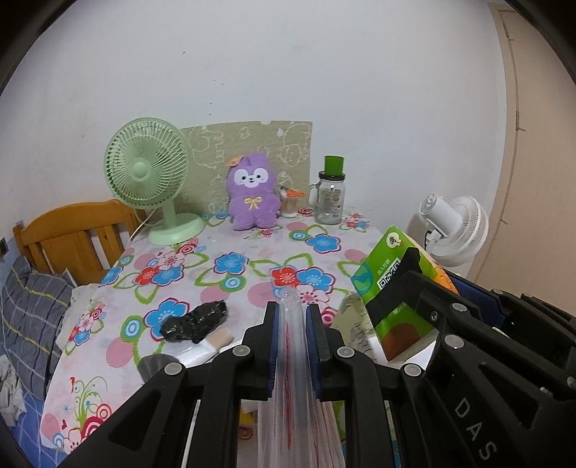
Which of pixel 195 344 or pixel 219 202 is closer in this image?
pixel 195 344

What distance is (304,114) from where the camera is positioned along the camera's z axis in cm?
56.8

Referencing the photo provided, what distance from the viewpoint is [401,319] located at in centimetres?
11.5

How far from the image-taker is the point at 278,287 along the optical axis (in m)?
0.386

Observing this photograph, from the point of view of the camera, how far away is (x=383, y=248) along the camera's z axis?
136mm

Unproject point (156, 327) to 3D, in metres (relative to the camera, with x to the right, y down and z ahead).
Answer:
(-0.213, 0.120, 0.291)

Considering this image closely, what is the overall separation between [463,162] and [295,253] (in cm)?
88.3

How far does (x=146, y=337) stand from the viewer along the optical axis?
0.893 feet

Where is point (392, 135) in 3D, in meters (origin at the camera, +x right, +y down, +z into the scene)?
(0.349, -0.396, 0.629)

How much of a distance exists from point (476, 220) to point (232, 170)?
0.794 metres

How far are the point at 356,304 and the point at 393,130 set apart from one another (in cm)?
68.0

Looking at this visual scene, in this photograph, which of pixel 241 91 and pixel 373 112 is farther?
pixel 373 112

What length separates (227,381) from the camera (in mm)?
61

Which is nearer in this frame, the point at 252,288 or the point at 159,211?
the point at 252,288

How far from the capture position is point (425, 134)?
2.065ft

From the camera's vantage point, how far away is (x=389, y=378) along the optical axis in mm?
66

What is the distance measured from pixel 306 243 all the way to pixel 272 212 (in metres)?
0.134

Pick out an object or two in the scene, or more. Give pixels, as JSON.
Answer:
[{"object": "clear plastic bag", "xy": [293, 414]}]
